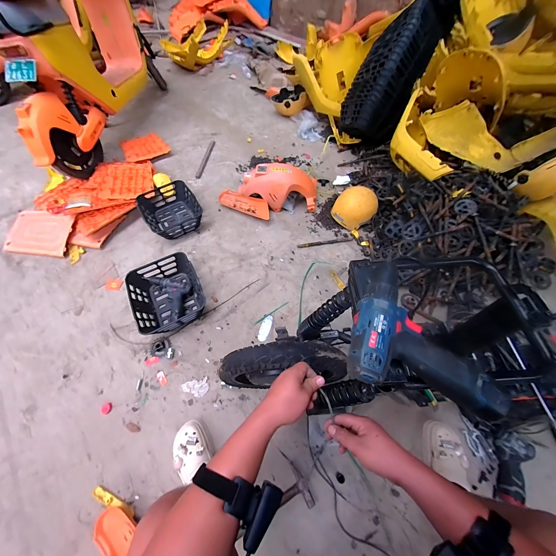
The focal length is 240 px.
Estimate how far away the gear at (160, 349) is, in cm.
100.4
